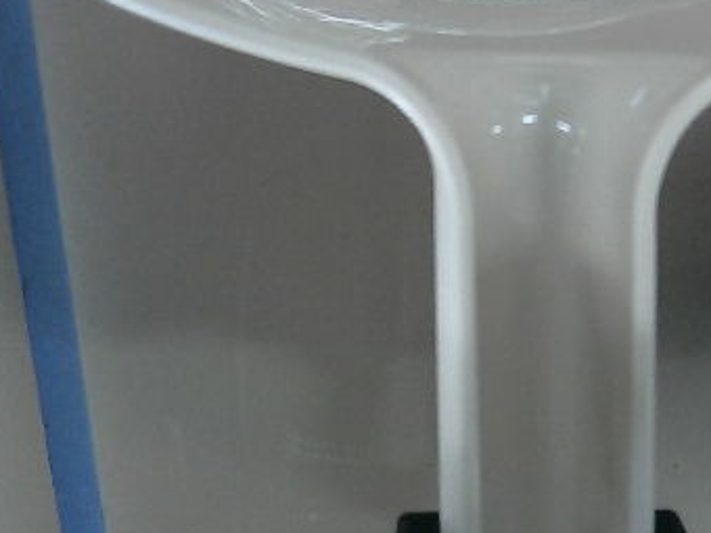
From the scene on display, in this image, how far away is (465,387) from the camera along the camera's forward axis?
145mm

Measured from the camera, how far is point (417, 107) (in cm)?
14.3

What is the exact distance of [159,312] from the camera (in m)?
0.216

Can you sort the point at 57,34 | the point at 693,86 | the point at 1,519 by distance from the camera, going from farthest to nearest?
1. the point at 1,519
2. the point at 57,34
3. the point at 693,86

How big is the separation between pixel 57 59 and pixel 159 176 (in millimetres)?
29

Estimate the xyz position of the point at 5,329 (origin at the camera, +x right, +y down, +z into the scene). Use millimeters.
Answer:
(-74, 14, 217)

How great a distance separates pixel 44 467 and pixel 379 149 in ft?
0.339

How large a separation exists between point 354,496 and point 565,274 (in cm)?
10.1

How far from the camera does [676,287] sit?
214 millimetres

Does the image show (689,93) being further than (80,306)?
No

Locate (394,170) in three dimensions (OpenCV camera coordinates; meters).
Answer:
(0.008, -0.020, 0.207)

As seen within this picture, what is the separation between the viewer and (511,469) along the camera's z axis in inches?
5.81

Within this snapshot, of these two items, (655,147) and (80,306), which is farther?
(80,306)

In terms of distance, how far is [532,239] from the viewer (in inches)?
5.80

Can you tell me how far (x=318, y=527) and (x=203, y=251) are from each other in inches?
2.78

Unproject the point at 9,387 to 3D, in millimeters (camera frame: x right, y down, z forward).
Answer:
(-74, 26, 221)

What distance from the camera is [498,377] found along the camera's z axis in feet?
0.485

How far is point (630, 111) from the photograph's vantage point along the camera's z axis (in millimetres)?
143

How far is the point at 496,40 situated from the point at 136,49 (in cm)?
7.6

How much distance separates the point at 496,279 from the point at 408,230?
0.065 m

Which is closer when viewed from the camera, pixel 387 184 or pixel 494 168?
pixel 494 168

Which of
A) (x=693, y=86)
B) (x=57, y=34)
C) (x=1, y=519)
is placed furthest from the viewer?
(x=1, y=519)

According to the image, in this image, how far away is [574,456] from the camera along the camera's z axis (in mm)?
147
